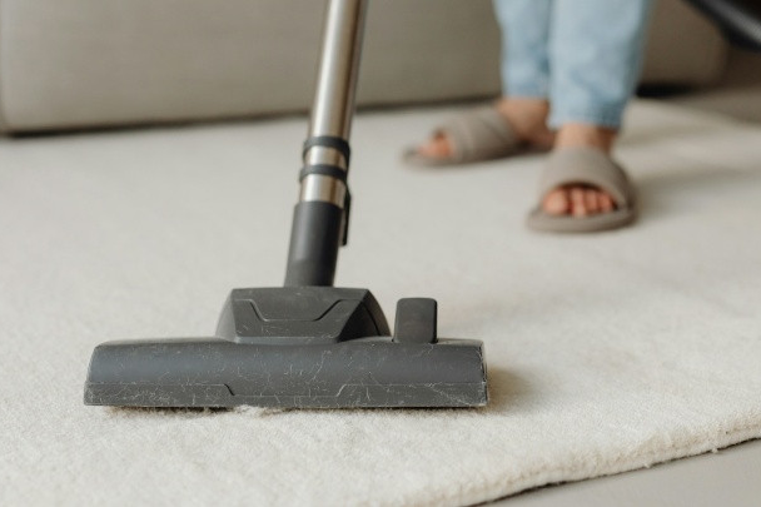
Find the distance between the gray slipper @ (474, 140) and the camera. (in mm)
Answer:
~2080 mm
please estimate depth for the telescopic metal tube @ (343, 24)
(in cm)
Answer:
~149.8 cm
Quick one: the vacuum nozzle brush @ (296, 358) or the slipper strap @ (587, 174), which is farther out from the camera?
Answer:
the slipper strap
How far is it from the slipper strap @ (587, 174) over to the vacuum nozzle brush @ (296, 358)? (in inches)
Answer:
~21.9 in
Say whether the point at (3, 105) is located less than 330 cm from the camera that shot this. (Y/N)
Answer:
Y
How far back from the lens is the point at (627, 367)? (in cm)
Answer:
~142.6 cm
